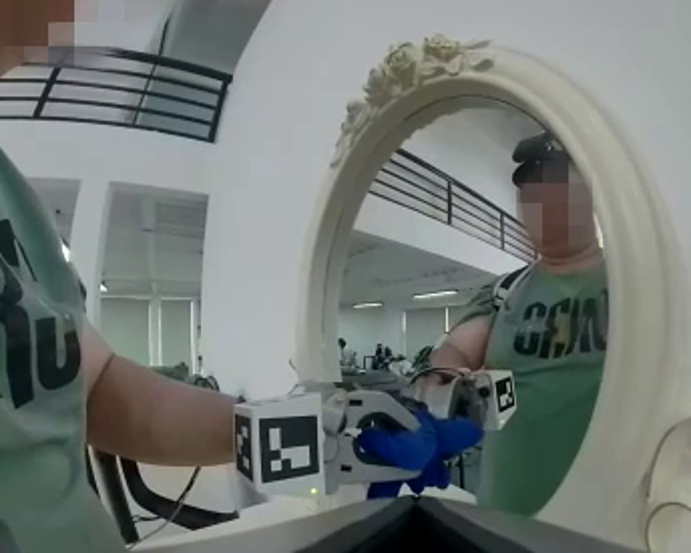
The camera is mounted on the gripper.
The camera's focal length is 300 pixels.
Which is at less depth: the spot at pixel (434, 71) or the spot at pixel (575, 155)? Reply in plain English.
The spot at pixel (575, 155) is nearer the lens.
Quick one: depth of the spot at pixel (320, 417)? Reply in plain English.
It's roughly 25.0cm from the lens.
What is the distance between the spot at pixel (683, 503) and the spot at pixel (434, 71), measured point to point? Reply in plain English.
Straight line: 46.9cm.
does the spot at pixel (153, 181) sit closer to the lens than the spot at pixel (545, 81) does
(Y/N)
N.
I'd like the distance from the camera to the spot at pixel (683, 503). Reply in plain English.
The spot at pixel (683, 503) sits about 7.6cm away.
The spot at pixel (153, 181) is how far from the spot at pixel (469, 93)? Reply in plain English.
Looks like 277.0cm.
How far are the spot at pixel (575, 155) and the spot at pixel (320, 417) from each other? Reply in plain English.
I'd say 30.2cm.
